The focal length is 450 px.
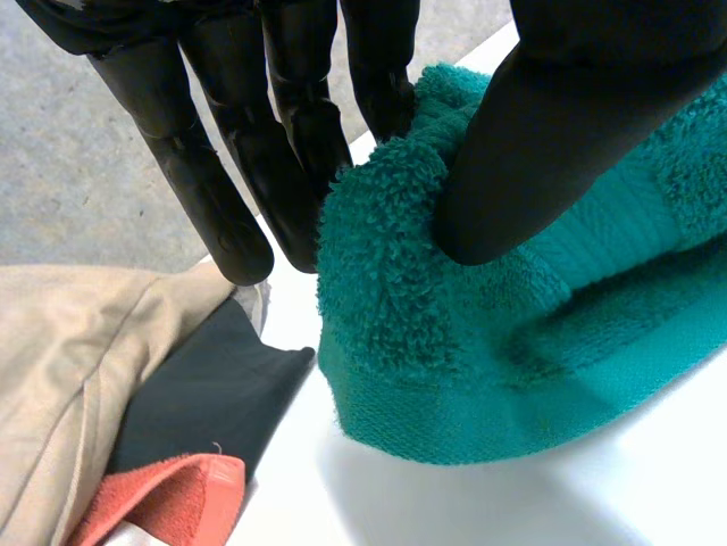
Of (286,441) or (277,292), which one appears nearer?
(286,441)

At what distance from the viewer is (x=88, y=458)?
206mm

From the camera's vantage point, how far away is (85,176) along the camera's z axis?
1.853ft

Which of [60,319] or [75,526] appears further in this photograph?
[60,319]

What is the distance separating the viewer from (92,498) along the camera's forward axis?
0.20 meters

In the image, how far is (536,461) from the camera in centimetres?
15.9

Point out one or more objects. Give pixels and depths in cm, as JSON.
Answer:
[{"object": "orange cloth", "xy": [172, 495], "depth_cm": 20.3}, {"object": "black cloth", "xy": [206, 388], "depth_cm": 25.0}]

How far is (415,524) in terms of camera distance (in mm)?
162

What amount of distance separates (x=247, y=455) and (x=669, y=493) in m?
0.17

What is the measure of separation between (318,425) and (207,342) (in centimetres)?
11.0

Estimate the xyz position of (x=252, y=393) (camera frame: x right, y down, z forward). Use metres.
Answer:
(-0.062, 0.064, 0.247)

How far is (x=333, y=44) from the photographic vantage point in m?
0.67

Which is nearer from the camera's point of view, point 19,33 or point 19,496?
point 19,496

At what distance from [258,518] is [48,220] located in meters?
0.53

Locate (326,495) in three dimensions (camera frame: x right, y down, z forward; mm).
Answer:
(-16, 94, 191)

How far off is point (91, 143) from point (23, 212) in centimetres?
11.7

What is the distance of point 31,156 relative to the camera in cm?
53.5

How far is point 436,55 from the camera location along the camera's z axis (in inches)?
29.48
